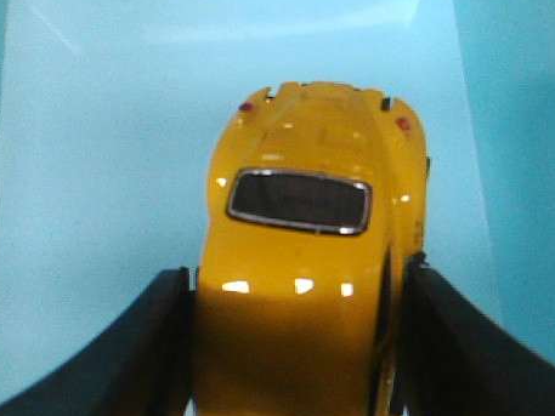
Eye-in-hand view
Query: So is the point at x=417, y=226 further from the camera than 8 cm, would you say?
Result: Yes
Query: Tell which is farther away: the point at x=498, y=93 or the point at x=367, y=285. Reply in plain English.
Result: Probably the point at x=498, y=93.
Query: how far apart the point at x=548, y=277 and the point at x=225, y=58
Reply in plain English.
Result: They're about 17.0 cm apart.
